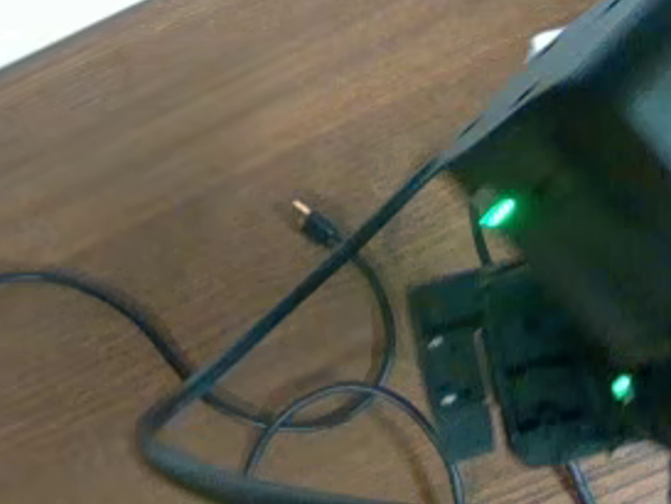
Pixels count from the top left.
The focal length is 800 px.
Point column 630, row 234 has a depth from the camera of 14 cm.
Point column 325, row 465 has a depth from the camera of 44 cm.
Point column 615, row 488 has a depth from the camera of 43 cm.
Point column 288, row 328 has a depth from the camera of 47 cm.
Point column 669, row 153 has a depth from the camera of 12 cm.
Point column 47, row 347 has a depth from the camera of 48 cm.
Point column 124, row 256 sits 49 cm from the camera.
